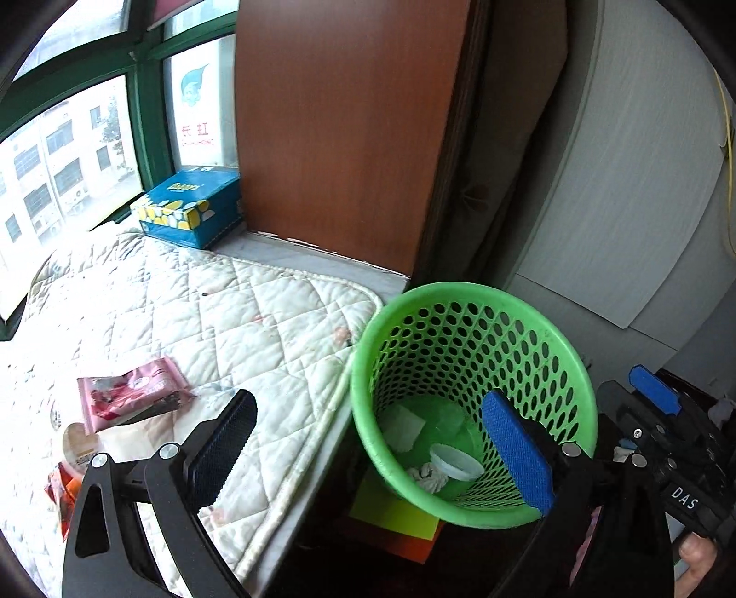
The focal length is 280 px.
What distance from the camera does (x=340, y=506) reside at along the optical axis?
0.35 meters

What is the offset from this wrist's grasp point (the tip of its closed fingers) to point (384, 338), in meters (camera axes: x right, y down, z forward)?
(0.016, -0.010, 0.143)

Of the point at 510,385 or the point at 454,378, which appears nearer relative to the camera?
the point at 510,385

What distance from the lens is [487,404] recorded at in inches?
4.15

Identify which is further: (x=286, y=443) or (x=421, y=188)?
(x=421, y=188)

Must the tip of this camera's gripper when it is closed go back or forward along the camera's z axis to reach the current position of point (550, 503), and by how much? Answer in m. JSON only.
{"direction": "back", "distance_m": 0.080}

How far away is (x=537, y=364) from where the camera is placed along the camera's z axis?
12.53 inches

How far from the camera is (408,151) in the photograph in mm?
278

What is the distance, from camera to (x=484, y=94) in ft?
1.33

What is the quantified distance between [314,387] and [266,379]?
52 millimetres

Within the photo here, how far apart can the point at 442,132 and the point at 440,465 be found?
41.6 cm

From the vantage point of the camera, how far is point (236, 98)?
282 millimetres

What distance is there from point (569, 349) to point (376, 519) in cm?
35.3

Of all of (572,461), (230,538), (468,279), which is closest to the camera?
(572,461)

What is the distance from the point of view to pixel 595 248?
433mm

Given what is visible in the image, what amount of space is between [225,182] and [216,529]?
497 millimetres

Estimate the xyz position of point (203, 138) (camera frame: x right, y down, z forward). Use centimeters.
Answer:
(-56.7, -60.2, 71.8)

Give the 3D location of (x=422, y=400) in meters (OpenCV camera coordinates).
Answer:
(0.092, 0.148, 0.460)

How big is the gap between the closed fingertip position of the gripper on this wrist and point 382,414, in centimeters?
32.7

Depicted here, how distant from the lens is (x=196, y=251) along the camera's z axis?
1.301 ft

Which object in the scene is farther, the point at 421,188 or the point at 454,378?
the point at 454,378

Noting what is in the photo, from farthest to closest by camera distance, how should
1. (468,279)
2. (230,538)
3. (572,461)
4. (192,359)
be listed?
(468,279)
(192,359)
(230,538)
(572,461)

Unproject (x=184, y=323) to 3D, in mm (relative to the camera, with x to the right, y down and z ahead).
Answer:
(-237, 13, 312)

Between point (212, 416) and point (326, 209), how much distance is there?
0.983 feet

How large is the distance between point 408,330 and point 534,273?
40.4cm

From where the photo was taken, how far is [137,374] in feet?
0.76

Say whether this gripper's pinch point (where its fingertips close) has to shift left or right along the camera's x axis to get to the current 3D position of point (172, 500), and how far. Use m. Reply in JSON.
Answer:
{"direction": "left", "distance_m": 0.047}
